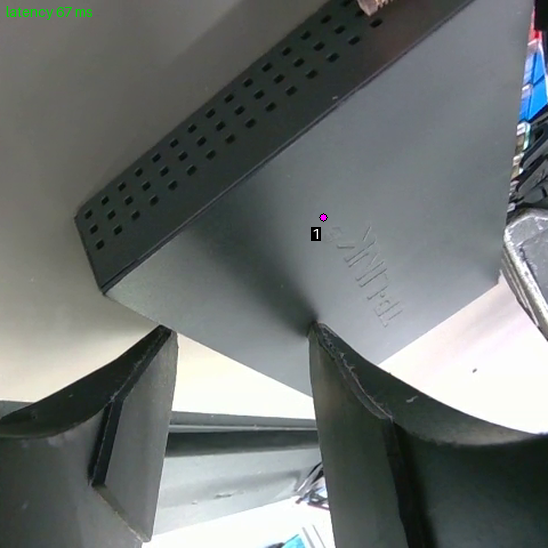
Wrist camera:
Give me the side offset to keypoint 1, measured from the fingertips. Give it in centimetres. Just about 2.0 cm right.
